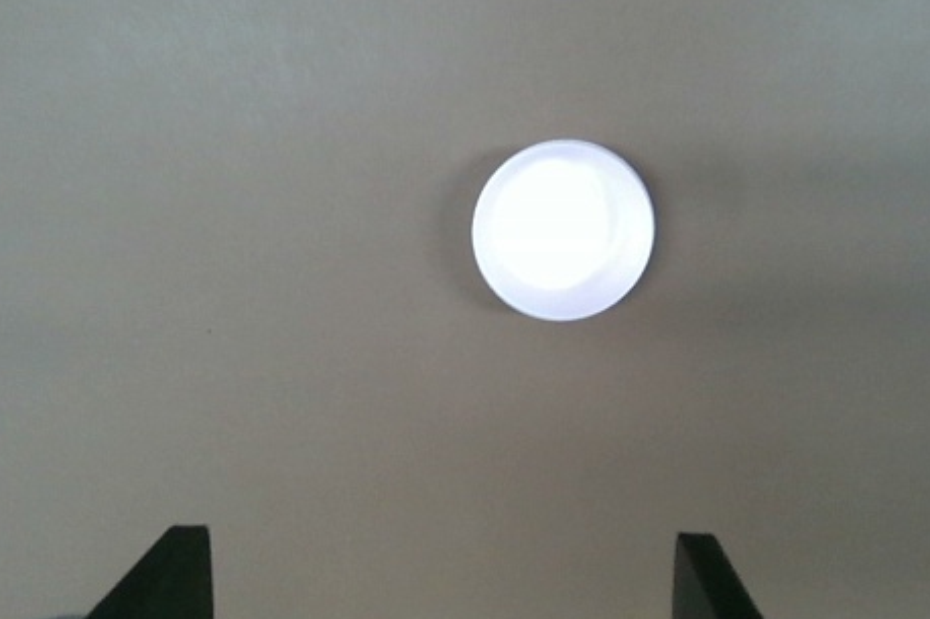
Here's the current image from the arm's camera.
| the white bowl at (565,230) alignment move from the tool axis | Right: 6.1 cm, then up: 6.3 cm. |
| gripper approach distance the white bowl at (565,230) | 40.4 cm. |
